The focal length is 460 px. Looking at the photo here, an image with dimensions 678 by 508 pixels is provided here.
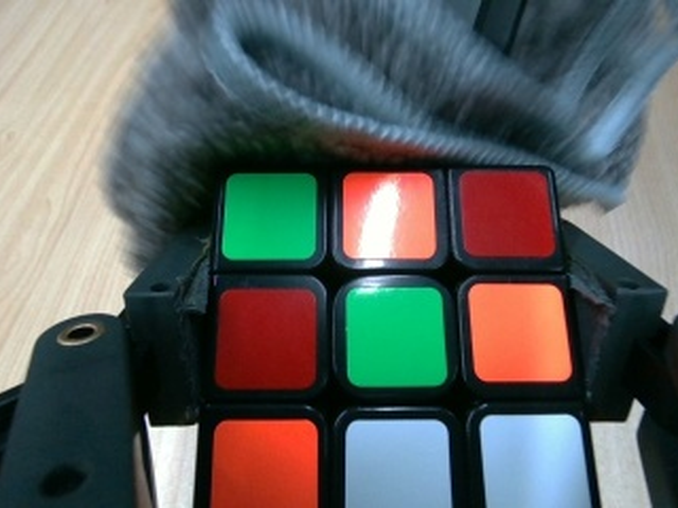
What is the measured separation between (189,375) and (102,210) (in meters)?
0.222

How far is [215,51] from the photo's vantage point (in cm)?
8.4

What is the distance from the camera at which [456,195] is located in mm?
86

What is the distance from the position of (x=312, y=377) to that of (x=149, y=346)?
0.027 meters

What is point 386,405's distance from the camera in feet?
0.249

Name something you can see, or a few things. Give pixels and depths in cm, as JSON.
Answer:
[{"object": "scrambled puzzle cube", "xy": [388, 335], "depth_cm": 7.8}]

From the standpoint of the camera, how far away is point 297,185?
8.8cm

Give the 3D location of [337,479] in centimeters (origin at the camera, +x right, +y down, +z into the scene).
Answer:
(0.0, 3.6, 7.3)

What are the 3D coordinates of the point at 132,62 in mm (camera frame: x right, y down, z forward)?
(-154, -143, 342)

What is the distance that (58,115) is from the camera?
0.324 m

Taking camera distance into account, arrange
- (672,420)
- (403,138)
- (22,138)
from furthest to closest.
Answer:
(22,138), (403,138), (672,420)

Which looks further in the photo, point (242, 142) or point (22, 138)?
point (22, 138)

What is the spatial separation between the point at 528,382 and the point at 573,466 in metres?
0.014

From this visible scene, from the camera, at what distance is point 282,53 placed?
0.287 ft

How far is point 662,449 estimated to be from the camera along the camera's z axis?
0.069 meters

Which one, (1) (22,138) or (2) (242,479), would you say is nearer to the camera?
(2) (242,479)

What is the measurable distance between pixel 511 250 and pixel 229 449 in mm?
59

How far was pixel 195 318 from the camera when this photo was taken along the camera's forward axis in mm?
78
